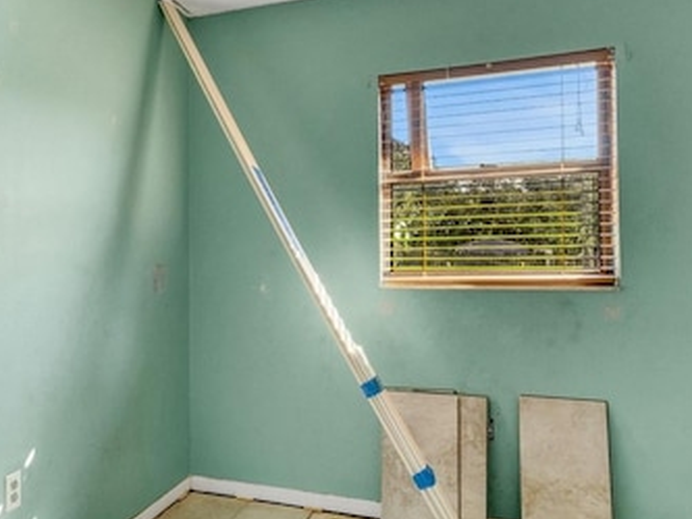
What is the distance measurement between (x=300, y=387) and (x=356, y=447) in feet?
1.22

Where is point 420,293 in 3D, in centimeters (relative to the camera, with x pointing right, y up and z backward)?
(31, -15, -284)

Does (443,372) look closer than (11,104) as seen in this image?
No

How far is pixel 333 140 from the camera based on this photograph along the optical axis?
9.53 feet

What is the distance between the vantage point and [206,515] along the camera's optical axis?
2762 mm

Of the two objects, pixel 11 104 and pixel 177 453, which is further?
pixel 177 453

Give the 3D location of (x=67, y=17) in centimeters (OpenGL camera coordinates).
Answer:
(-103, 90, -207)

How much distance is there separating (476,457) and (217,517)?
1184 millimetres

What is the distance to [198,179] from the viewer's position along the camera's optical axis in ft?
9.93

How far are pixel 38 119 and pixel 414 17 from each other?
1.75 meters

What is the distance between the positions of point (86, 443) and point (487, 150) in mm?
2090

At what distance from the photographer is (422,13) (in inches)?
112

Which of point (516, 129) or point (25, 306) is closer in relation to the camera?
point (25, 306)

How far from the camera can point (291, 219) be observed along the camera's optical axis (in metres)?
2.93

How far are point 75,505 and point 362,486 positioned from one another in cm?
132

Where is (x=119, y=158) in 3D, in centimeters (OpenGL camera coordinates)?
(-96, 43, -242)

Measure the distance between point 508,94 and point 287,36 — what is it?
3.43ft

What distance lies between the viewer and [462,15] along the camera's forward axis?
2.81m

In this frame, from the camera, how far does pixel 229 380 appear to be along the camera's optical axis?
301 cm

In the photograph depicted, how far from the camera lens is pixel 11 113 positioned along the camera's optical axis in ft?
5.85

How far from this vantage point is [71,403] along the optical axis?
2.11 m
